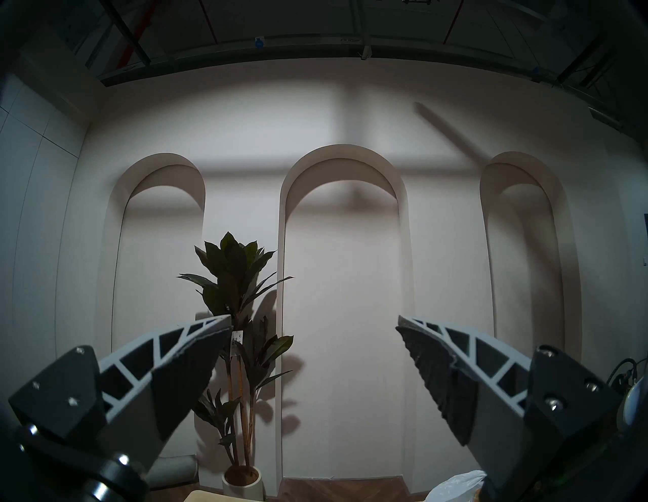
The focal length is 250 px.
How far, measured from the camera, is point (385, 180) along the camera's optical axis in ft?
5.703

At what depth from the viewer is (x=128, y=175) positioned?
1635 mm

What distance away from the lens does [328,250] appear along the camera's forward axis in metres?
1.659

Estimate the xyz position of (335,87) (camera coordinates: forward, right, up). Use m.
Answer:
(1.678, 0.113, 1.169)

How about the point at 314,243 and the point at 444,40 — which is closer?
the point at 314,243

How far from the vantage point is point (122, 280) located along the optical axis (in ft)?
5.370

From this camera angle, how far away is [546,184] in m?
1.643

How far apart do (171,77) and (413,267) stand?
2.367m

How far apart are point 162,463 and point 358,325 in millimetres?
1449

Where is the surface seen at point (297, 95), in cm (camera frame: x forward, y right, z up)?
(167.2, -15.8, 110.0)

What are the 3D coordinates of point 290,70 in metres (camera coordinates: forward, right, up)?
(1.720, -0.216, 1.347)

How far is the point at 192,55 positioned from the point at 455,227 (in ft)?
7.711

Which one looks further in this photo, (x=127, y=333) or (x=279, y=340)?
(x=127, y=333)

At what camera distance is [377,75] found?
5.554ft

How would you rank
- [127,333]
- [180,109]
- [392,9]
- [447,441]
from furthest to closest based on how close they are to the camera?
[392,9] → [180,109] → [127,333] → [447,441]

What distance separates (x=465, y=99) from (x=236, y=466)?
2829 millimetres

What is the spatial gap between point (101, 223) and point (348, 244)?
69.03 inches

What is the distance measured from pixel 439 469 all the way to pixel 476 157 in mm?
2007

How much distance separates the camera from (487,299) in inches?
54.53

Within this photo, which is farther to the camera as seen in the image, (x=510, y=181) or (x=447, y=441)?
(x=510, y=181)

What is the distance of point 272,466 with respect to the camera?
1.238 metres

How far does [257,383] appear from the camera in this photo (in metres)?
1.258

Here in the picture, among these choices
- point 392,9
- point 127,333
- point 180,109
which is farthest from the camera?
point 392,9
